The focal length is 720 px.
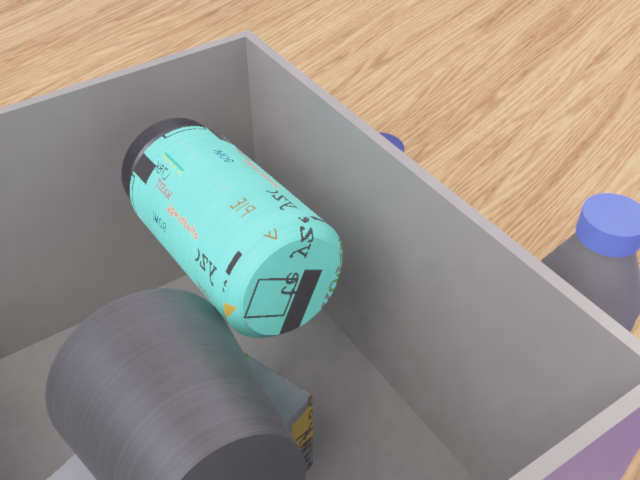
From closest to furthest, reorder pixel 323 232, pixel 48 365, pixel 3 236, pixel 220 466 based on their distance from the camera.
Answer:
pixel 220 466 < pixel 323 232 < pixel 3 236 < pixel 48 365

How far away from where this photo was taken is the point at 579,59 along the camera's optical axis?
736mm

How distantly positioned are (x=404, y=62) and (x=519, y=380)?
0.47 meters

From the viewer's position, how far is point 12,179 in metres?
0.39

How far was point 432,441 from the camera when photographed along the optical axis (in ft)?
1.37

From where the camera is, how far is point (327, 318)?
0.48 meters

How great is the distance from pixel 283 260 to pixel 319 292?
0.109ft

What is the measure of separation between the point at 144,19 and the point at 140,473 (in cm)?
65.5

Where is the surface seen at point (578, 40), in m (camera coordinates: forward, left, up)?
(0.764, -0.275, 0.212)

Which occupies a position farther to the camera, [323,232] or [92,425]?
[323,232]

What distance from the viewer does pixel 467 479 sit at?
1.316 feet

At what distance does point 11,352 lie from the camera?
0.46 meters

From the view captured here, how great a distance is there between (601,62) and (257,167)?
513mm

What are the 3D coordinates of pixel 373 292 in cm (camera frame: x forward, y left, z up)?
(41.5, -3.1, -3.0)

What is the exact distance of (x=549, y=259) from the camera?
36.1 centimetres

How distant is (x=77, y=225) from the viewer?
434 millimetres

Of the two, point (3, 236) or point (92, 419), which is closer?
point (92, 419)

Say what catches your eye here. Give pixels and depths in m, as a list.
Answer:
- jar (232, 227): 0.311 m
